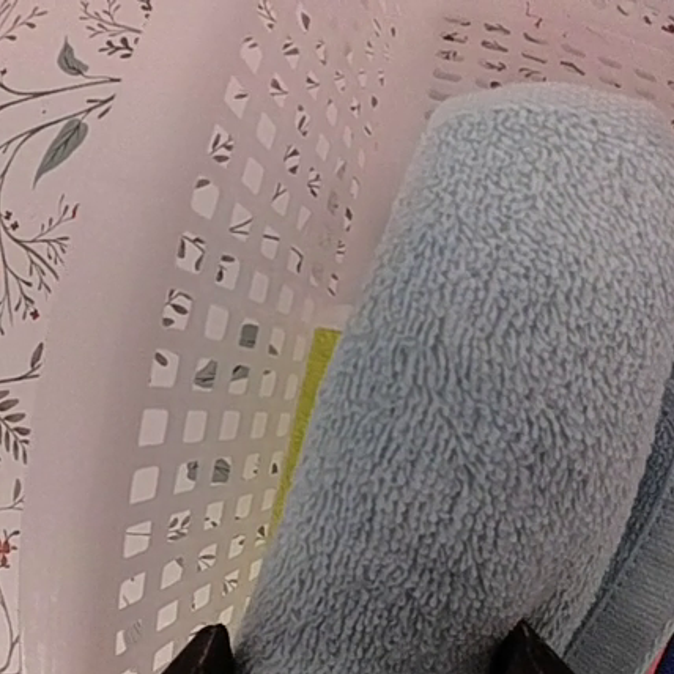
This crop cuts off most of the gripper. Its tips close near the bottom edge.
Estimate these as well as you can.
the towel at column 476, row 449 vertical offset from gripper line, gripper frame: Up: 4.5 cm.
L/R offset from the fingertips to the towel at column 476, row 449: Right: 1.6 cm.
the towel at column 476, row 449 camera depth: 7.6 cm.
